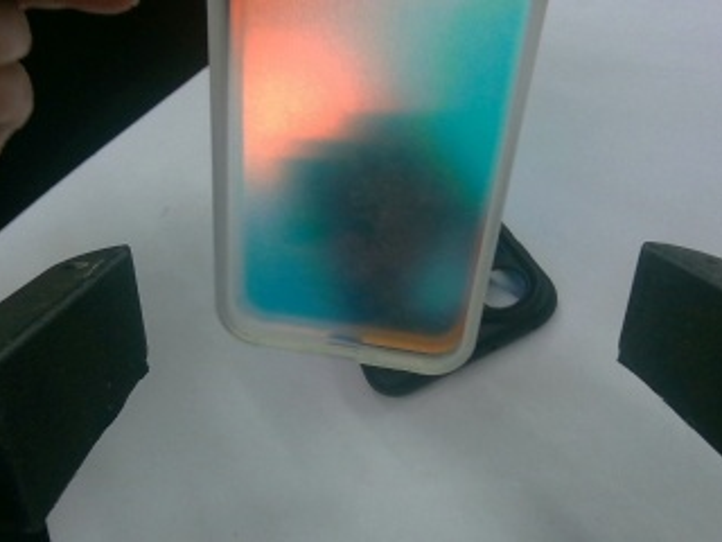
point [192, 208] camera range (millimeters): 310
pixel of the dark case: [517, 296]
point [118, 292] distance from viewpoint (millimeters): 80
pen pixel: Pen not found.
